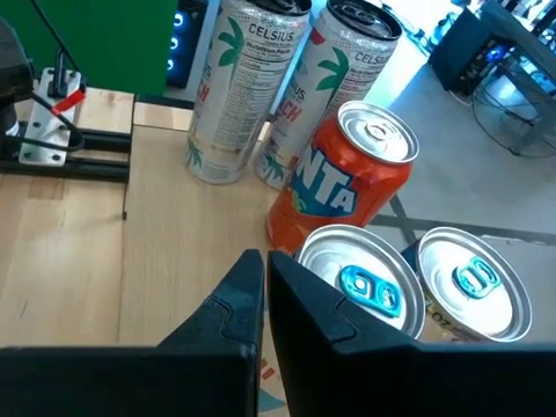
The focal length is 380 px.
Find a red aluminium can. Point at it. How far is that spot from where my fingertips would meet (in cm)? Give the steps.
Where the fingertips would meet: at (273, 269), depth ≈ 10.9 cm
Red aluminium can: at (352, 168), depth ≈ 21.6 cm
Ahead = object depth - fingertip depth = 21.6 - 10.9 = 10.7 cm
Right of the fingertips ≈ 5.6 cm
Down from the fingertips ≈ -3.9 cm
Distance = √(ahead² + right² + down²) = √(10.7² + 5.6² + (-3.9)²) = 12.7 cm
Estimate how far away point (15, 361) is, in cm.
3.4
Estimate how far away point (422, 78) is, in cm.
297.7
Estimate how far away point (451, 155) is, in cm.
236.4
